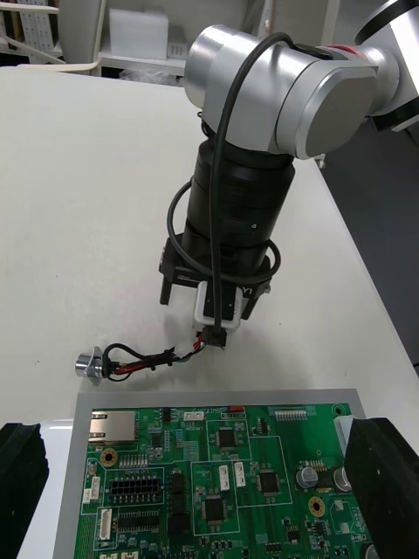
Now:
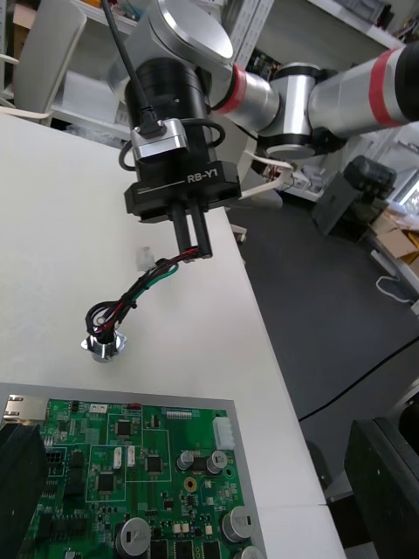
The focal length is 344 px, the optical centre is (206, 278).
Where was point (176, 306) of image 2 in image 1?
hidden
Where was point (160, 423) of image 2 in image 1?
[269, 427]
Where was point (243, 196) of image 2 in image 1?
hidden
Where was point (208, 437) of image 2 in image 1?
[330, 441]
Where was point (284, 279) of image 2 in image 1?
[372, 205]
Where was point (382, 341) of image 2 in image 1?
out of view
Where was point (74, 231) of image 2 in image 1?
[141, 189]
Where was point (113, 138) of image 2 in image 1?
[168, 76]
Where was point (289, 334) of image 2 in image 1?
[383, 267]
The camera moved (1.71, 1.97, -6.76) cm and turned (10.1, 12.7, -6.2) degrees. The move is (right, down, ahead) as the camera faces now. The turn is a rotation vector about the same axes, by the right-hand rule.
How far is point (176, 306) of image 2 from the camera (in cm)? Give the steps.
In image 1: hidden, so can't triangulate
Estimated depth ≈ 60.2 cm
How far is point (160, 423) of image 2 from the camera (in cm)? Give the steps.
In image 1: (269, 427)
Lens distortion: small
Without the rotation = (269, 427) rotated by (-10.1, -12.7, 6.2) degrees = (173, 506)
Shift in y = 506 − 423 = 83 px
Pixels from centre = 506 − 278 = 228 px
Depth = (focal length × move down − pixels from centre × move ahead) ÷ shift = (344 × 1.97 − 228 × (-6.76)) ÷ 83 = (677.68 − (-1541.28)) ÷ 83 = 2218.96 ÷ 83 = 26.7 cm
